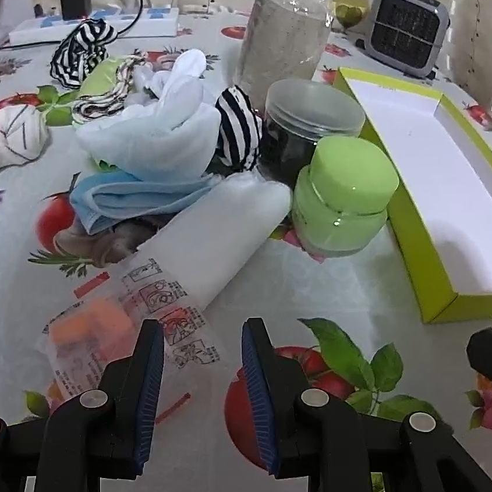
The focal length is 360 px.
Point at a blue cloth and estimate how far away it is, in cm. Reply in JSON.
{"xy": [108, 198], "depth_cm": 18.4}
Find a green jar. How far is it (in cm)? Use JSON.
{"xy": [344, 193], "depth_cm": 17.4}
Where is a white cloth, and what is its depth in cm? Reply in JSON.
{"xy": [11, 135], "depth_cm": 23.1}
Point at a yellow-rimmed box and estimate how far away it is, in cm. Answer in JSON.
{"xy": [477, 250], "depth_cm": 22.4}
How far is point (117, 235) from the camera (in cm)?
21.9
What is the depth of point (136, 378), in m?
0.087
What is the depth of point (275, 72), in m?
0.276
